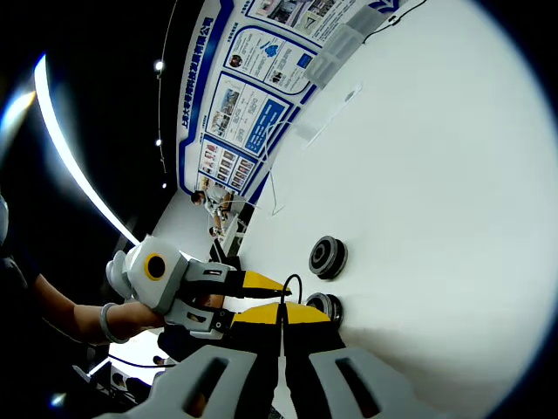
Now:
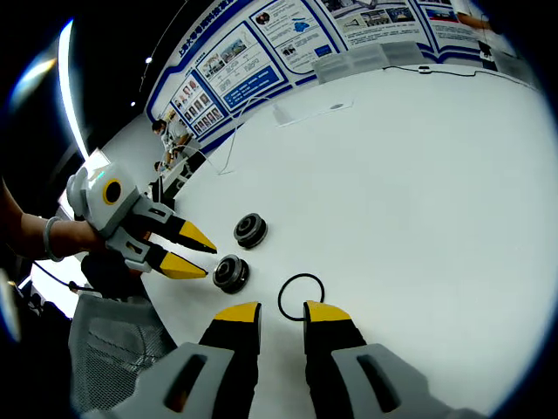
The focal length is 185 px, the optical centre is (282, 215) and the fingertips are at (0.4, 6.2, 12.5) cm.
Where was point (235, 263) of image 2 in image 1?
[323, 301]
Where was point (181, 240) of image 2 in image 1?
[248, 293]
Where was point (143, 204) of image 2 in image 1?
[195, 269]
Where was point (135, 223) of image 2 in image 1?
[191, 291]
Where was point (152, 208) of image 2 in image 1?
[205, 270]
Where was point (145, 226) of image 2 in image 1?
[203, 291]
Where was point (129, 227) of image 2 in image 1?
[186, 297]
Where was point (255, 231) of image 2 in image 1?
[334, 256]
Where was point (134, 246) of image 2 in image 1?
[196, 316]
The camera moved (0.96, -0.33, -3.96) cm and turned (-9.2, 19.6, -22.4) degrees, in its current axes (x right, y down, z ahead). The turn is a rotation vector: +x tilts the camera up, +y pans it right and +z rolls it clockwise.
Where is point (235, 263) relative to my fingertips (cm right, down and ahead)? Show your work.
Match in image 1: (323, 301)
Lens distortion: small
With the camera's turn undone = (323, 301) rotated by (9.2, -19.6, 22.4) degrees = (231, 265)
Shift in x = 231 − 235 = -4 px, too small to triangulate
Estimated depth ≈ 19.0 cm
Right of the camera ≈ -5.0 cm
Down from the camera ≈ 5.1 cm
Offset = (right, down, depth) − fingertips = (-5.0, 5.1, 19.0) − (0.4, 6.2, 12.5) = (-5.4, -1.1, 6.5) cm
Is that point where the fingertips would close? no
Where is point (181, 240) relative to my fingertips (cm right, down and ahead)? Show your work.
Match in image 1: (248, 293)
Lens distortion: too large to triangulate
Estimated depth ≈ 18.9 cm
Right of the camera ≈ -11.6 cm
Down from the camera ≈ 2.8 cm
Offset = (right, down, depth) − fingertips = (-11.6, 2.8, 18.9) − (0.4, 6.2, 12.5) = (-12.0, -3.4, 6.4) cm
Is that point where the fingertips would close? no
